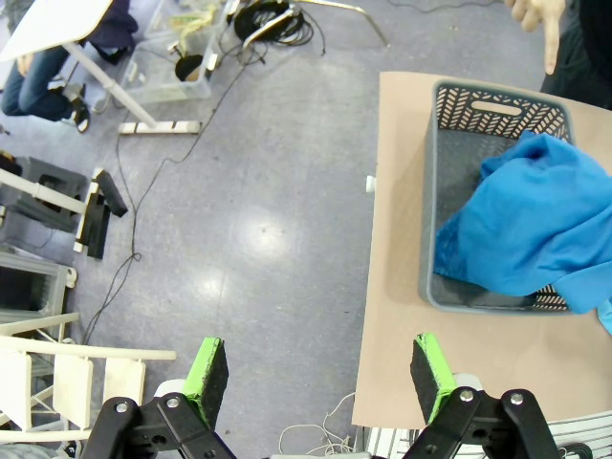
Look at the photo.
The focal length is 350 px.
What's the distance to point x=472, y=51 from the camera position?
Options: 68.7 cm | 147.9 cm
147.9 cm
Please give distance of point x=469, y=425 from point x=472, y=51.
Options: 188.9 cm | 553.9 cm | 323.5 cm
188.9 cm
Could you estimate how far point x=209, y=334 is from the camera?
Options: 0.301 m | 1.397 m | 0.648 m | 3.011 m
1.397 m
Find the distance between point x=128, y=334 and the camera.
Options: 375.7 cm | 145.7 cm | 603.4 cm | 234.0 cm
145.7 cm
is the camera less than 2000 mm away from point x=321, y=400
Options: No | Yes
Yes
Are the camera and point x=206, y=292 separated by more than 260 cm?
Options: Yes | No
No
